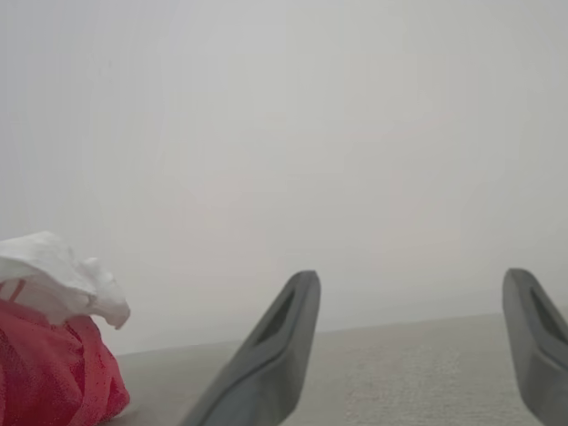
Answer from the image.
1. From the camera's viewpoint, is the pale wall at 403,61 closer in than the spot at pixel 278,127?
yep
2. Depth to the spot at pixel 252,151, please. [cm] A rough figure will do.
Close to 57 centimetres.
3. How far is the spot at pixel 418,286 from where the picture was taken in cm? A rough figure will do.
The spot at pixel 418,286 sits about 55 centimetres away.
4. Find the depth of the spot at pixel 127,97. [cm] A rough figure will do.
Around 61 centimetres.
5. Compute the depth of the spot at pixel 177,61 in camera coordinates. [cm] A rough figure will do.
Looks like 56 centimetres.
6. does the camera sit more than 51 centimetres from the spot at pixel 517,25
nope
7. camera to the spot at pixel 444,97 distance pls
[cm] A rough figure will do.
45 centimetres from the camera.
